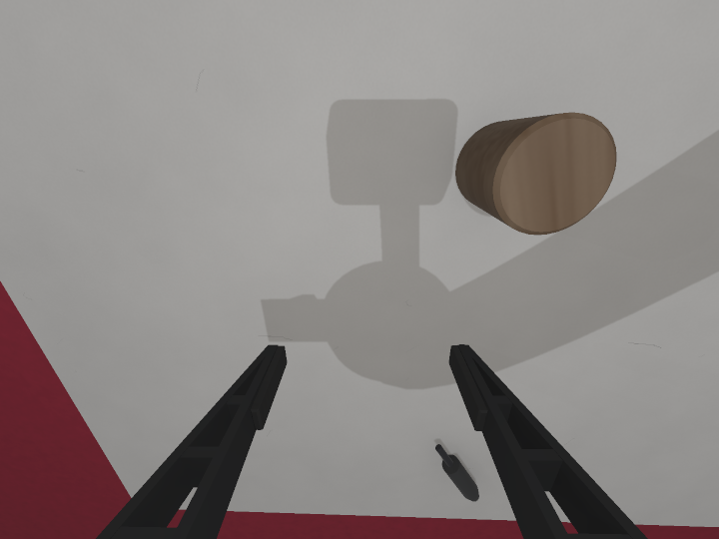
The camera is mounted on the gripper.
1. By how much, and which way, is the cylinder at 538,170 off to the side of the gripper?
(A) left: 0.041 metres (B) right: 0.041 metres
B
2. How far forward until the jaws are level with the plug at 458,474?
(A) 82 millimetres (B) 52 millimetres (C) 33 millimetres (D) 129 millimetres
C
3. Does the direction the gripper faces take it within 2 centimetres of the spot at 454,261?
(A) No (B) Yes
A
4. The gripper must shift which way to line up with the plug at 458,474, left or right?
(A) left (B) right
B
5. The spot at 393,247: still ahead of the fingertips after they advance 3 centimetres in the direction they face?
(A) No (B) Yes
B
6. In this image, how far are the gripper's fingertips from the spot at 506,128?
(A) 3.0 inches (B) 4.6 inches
A
